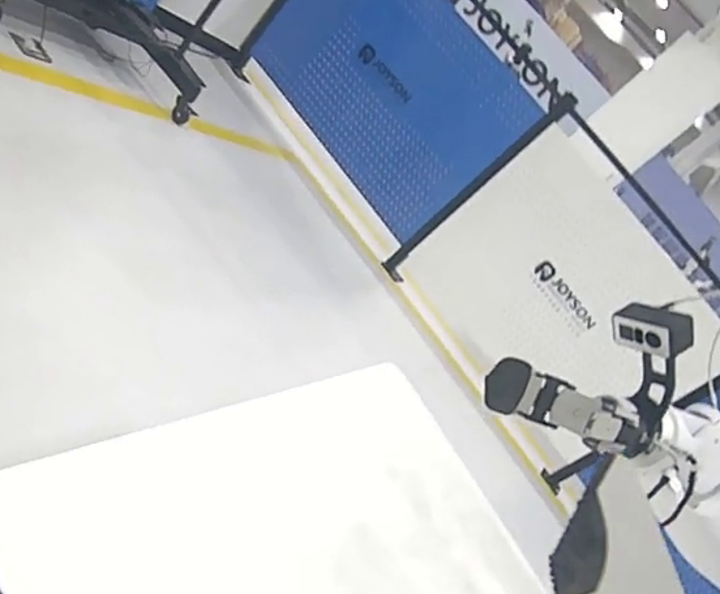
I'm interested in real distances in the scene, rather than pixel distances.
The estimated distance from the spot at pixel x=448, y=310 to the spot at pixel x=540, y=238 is 0.58 metres.
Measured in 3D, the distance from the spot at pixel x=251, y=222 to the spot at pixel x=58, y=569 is 2.31 metres.
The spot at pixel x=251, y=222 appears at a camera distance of 2.58 metres.
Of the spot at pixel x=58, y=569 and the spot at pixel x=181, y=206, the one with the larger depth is the spot at pixel x=181, y=206.
